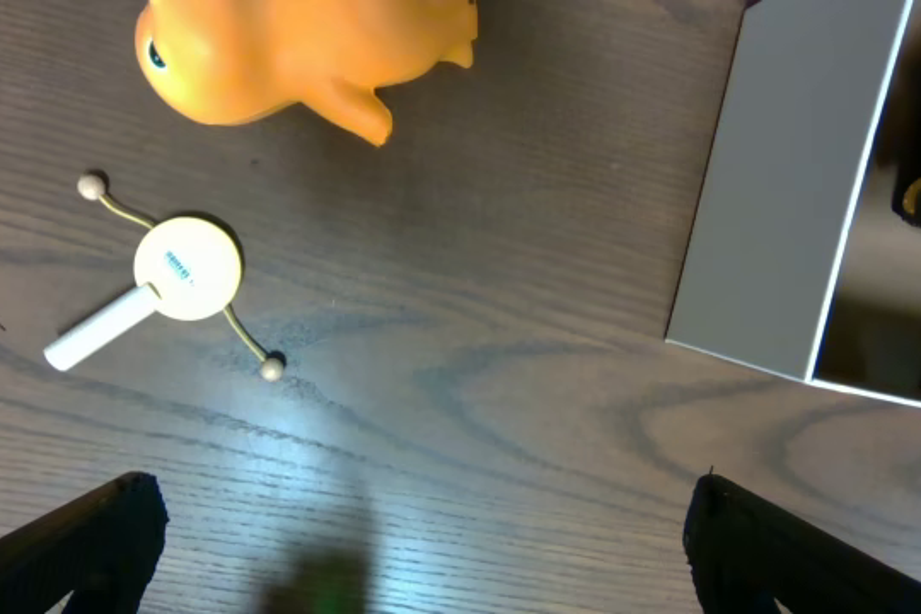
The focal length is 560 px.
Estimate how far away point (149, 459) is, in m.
0.286
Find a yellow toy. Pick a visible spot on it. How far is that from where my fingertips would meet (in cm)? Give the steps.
Where the fingertips would meet: at (410, 503), depth ≈ 9.5 cm
Yellow toy: at (239, 58), depth ≈ 21.3 cm
Ahead = object depth − fingertip depth = 21.3 − 9.5 = 11.8 cm
Right of the fingertips ≈ -6.7 cm
Down from the fingertips ≈ -13.0 cm
Total distance = √(ahead² + right² + down²) = √(11.8² + (-6.7)² + (-13.0)²) = 18.8 cm
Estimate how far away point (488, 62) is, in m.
0.284
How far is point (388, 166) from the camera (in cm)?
28.4
